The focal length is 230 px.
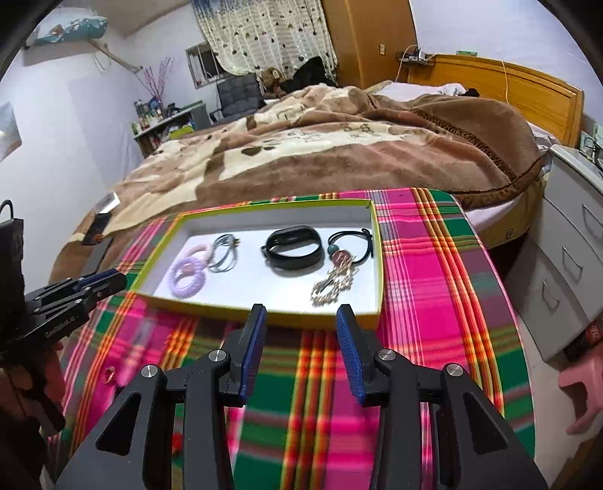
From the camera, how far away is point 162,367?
0.186 meters

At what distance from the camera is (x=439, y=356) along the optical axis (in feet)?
0.492

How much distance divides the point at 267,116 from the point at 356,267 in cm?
114.2

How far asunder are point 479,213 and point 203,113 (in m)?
2.557

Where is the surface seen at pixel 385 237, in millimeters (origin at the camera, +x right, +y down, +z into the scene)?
(100, -19, 259)

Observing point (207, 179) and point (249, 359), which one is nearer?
point (249, 359)

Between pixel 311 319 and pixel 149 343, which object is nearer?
pixel 311 319

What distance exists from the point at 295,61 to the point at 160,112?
1.566m

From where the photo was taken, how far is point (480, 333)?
0.494ft

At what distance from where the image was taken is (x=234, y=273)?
262 millimetres

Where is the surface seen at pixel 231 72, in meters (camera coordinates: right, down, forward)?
(-0.699, -1.853, 1.772)

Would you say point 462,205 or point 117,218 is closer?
point 462,205

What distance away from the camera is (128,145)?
1.673 metres

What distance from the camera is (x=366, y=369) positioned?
7.2cm

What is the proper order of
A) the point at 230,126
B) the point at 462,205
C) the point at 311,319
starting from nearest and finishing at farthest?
the point at 311,319, the point at 462,205, the point at 230,126

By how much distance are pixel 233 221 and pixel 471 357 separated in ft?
1.069

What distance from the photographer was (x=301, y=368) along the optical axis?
0.172 m

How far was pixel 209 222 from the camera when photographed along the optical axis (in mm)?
327

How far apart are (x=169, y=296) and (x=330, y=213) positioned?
228mm

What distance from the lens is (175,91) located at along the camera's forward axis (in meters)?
1.855

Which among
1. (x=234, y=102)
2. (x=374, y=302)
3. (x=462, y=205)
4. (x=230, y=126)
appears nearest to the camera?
(x=374, y=302)

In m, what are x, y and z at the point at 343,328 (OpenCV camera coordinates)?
(0.020, 0.035, 0.103)

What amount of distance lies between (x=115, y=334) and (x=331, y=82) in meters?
2.606
